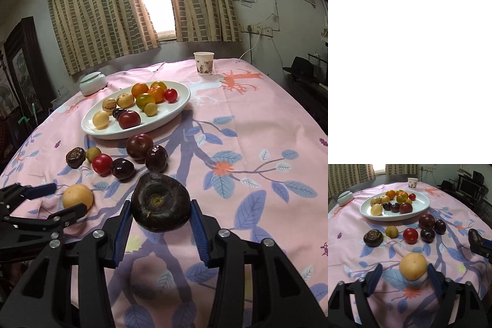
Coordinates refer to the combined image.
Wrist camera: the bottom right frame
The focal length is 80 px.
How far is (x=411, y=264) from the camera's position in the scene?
0.107 m

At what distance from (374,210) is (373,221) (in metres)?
0.032

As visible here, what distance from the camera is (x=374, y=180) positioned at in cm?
73.0

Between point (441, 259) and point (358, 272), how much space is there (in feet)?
0.544

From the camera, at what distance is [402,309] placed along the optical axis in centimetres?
7.4

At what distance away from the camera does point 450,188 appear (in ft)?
2.898

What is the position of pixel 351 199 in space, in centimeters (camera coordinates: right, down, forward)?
(-41.9, -34.0, 36.3)

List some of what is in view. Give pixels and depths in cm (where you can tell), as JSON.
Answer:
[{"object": "orange fruit", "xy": [413, 265], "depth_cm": 10.6}, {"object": "pink tablecloth", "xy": [341, 242], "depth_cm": 15.9}, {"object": "fruit plate", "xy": [421, 207]}]

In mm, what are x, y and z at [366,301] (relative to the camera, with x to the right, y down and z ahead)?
(-34, 45, 42)

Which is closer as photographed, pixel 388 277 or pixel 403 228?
pixel 388 277

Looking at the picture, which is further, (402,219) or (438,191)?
(438,191)

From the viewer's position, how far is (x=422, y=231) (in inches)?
6.18

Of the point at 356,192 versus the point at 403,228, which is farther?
the point at 356,192

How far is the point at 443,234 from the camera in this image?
18.7cm

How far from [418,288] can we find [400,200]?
0.882 ft

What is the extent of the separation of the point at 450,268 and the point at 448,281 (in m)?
0.069

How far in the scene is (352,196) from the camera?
1.187 ft

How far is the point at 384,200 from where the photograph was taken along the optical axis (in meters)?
0.245
